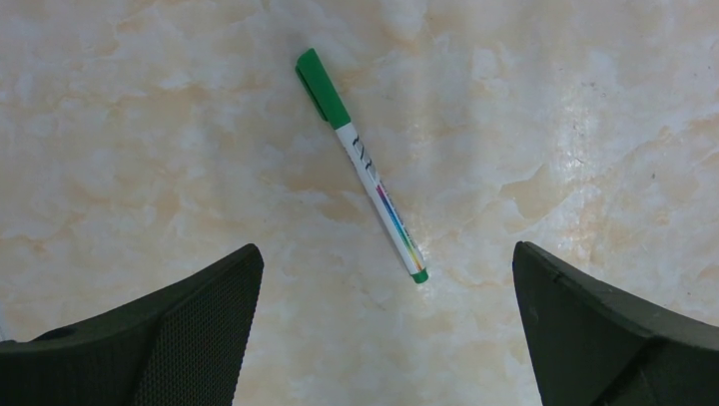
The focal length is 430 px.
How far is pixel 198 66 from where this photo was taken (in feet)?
0.766

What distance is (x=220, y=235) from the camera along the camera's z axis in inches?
10.05

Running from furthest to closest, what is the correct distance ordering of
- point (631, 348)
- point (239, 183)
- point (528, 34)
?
point (239, 183), point (528, 34), point (631, 348)

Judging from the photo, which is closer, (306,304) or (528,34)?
(528,34)

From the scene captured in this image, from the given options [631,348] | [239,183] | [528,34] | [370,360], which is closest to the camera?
[631,348]

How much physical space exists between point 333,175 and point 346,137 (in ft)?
0.080

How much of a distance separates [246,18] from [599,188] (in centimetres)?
21.7

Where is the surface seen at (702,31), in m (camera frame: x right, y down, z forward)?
(0.186, -0.093, 0.218)

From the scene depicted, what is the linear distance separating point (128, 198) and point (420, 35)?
18.6 centimetres

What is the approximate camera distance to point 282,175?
246 mm

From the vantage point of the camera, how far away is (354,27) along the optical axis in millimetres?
226

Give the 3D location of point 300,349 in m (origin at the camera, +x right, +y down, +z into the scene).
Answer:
(-0.036, 0.091, 0.271)

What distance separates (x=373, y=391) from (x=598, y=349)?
21.5 centimetres

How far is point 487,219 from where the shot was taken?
24.7cm

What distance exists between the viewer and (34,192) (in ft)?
0.830

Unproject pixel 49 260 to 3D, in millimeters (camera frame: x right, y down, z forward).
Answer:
(-181, 34, 263)

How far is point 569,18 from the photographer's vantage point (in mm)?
220

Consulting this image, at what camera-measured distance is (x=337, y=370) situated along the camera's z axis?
0.274 m

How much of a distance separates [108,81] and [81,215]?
79 millimetres

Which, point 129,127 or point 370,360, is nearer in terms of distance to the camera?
point 129,127

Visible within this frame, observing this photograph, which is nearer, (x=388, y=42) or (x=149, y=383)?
(x=149, y=383)

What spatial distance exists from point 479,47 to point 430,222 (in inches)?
3.95

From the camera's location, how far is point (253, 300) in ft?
0.453
